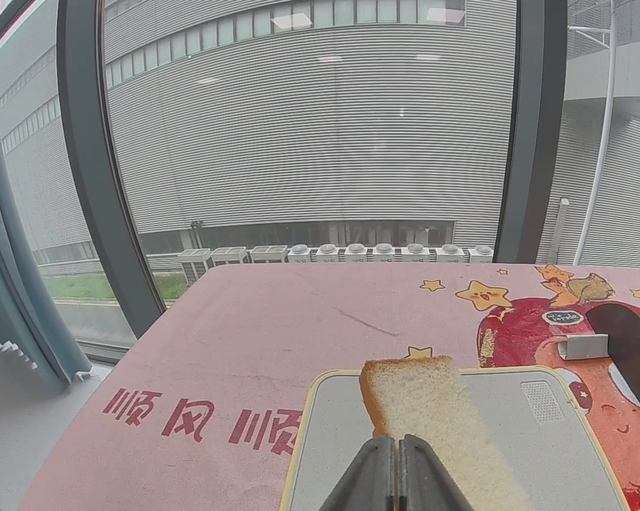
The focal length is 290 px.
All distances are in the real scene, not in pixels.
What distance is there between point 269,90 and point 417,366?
0.841m

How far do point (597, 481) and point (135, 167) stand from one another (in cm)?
129.0

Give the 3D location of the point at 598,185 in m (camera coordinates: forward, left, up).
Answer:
(0.600, -0.777, 0.238)

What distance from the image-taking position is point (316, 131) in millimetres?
786

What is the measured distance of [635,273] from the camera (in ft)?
1.226

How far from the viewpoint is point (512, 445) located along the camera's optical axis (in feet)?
0.559

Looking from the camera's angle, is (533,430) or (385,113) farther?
(385,113)

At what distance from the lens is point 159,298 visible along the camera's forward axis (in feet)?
3.960

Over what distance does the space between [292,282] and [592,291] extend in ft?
1.669

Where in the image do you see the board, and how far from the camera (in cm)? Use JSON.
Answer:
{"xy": [565, 491], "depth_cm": 12.1}

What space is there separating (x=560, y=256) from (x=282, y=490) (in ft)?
3.157

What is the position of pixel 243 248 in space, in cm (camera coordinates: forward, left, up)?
(99.7, 25.6, 2.4)

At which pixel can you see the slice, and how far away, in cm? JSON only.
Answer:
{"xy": [443, 435], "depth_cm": 8.1}

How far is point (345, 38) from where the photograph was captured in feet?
2.181

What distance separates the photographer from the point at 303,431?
0.743 feet

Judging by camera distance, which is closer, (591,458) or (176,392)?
(591,458)

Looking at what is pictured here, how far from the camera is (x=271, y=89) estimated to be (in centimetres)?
75.9

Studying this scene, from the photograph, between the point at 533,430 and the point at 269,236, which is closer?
the point at 533,430

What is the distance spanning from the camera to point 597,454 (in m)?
0.135
